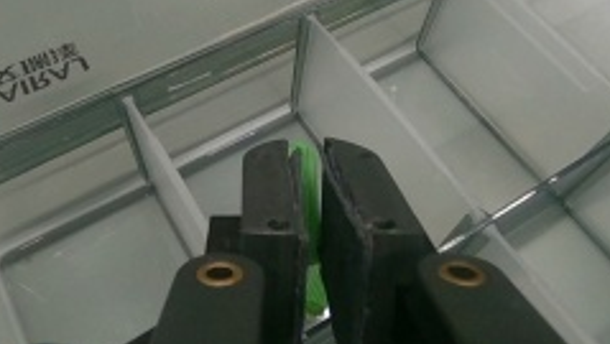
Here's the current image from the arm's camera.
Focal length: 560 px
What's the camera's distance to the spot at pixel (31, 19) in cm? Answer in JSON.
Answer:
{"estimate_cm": 17.0}
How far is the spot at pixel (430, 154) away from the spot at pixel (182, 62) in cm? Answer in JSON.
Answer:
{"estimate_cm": 6.0}
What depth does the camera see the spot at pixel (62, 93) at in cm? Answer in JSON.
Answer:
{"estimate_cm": 15.1}
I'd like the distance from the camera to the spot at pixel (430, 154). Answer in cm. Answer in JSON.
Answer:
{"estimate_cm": 11.9}
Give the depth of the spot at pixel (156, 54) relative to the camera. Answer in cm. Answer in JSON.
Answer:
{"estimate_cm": 16.6}
